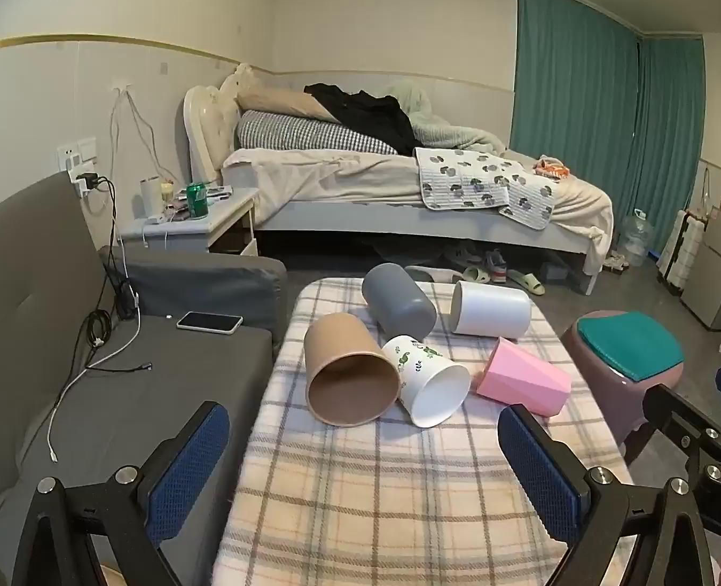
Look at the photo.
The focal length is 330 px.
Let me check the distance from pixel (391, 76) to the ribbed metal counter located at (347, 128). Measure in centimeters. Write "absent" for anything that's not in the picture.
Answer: absent
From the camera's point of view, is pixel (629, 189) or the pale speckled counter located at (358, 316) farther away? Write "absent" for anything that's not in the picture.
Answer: absent
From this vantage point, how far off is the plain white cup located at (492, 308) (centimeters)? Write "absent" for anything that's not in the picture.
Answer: Maybe 40.0 centimetres.
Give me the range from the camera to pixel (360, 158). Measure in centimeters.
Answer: It's roughly 136.8 centimetres from the lens.
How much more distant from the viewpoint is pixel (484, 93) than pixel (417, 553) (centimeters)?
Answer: Depth difference is 217.4 centimetres.
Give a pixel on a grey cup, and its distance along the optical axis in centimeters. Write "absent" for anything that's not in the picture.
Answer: (398, 302), 39.7 centimetres
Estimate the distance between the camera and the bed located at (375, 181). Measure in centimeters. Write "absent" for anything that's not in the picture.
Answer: That's 138.5 centimetres.
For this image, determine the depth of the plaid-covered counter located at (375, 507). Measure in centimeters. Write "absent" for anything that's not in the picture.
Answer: 22.9 centimetres from the camera.
